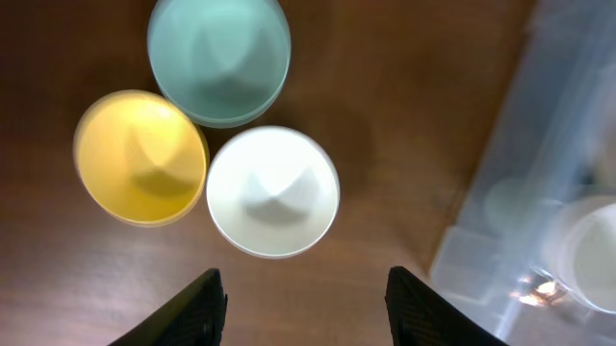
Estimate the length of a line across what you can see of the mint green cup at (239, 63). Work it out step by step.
Physical size ≈ 11.6 cm
Opposite edges: (151, 63), (289, 63)
Size in the image = 289 − 151 = 138 px
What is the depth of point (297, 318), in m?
0.355
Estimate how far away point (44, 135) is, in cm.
32.4
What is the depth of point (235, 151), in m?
0.283
